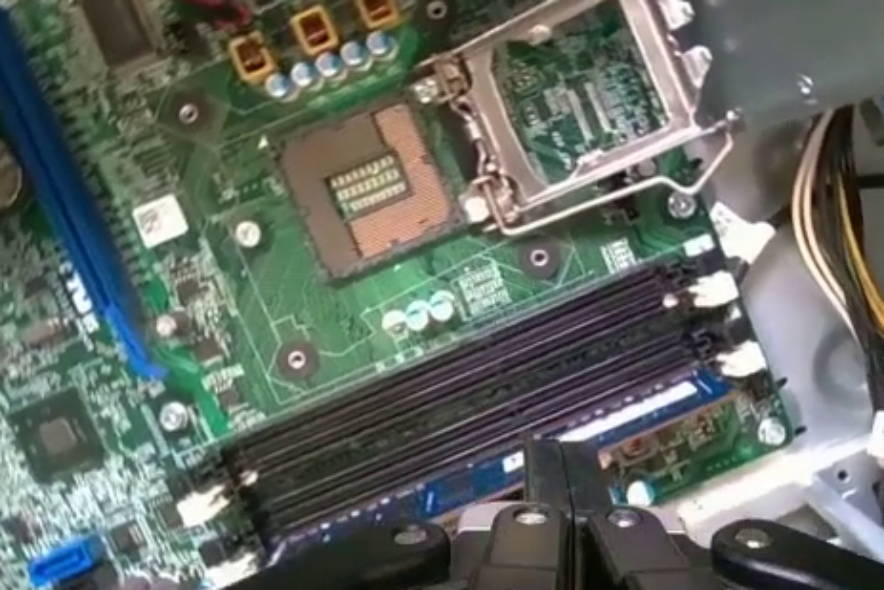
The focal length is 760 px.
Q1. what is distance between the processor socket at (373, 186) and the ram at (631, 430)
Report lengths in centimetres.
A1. 9.6 cm

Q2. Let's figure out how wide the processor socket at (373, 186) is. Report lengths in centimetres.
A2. 4.0 cm

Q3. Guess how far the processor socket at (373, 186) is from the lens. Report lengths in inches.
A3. 8.3 in

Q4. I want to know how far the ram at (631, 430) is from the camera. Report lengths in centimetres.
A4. 19.3 cm

